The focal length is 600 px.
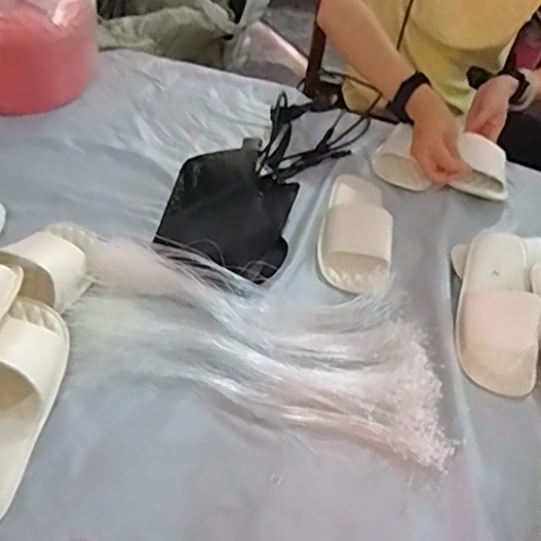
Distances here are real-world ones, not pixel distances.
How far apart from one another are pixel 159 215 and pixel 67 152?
0.595ft

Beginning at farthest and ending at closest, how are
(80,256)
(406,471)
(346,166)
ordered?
(346,166) → (80,256) → (406,471)

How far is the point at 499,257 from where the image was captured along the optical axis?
0.790 m

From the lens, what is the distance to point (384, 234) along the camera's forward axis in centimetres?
81.3

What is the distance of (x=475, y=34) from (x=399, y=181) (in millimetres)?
390

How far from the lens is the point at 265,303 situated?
0.709 metres

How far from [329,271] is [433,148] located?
22.4 centimetres

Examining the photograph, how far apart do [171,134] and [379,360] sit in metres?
0.509

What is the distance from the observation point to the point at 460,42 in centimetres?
116.2

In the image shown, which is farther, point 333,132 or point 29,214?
point 333,132

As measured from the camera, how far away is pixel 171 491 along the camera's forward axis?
22.02 inches

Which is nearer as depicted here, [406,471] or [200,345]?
[406,471]

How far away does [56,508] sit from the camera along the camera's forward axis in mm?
532

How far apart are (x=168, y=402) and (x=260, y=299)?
16.7 centimetres

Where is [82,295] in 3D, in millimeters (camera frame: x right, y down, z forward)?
(-222, 32, 706)

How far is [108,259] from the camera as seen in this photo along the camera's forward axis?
727 millimetres

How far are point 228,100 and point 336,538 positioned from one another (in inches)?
29.53

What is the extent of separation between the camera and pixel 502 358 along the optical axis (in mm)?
721

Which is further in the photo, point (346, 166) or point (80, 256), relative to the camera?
point (346, 166)

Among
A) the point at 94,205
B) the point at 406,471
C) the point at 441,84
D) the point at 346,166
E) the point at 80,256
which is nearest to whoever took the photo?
the point at 406,471

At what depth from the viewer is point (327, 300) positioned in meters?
0.746

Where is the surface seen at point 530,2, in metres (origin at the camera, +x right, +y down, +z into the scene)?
(0.454, -0.459, 1.118)

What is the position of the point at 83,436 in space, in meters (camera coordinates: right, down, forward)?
(-0.190, 0.170, 0.586)
